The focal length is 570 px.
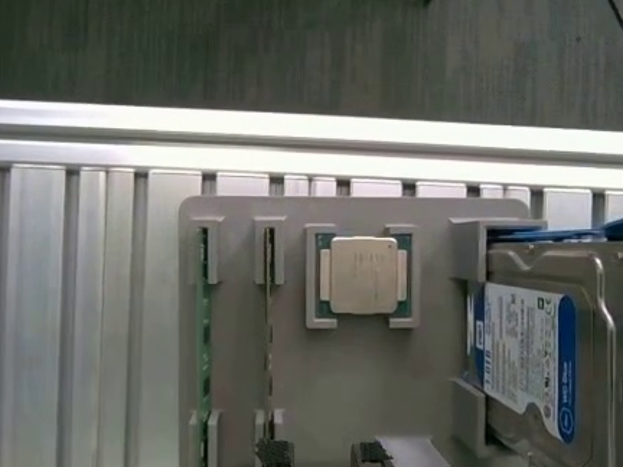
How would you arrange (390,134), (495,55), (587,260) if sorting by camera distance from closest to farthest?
(587,260) < (390,134) < (495,55)

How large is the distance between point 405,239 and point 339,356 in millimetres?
78

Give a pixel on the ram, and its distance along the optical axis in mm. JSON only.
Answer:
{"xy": [202, 348], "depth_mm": 310}

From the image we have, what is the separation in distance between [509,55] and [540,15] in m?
0.117

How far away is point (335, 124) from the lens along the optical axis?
13.55 inches

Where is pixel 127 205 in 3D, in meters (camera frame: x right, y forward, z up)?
(-0.108, 0.331, 0.016)

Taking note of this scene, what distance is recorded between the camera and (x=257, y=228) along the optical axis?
309 mm

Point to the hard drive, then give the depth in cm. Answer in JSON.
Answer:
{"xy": [547, 371], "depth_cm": 24.1}

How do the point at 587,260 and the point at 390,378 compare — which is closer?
the point at 587,260

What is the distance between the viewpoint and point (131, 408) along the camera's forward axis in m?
0.327

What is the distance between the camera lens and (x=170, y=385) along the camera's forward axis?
327 millimetres

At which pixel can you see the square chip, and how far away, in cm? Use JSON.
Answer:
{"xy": [362, 277], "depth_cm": 32.0}

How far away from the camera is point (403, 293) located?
323mm

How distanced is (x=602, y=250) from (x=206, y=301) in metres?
0.199

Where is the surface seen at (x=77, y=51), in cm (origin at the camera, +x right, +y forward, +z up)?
(-47.9, 115.0, 37.3)

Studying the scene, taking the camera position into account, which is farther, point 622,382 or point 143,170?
point 143,170

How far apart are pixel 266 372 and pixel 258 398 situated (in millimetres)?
16

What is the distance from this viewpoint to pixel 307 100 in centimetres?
119.9

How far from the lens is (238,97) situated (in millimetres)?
1183

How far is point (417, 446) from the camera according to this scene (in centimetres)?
32.5
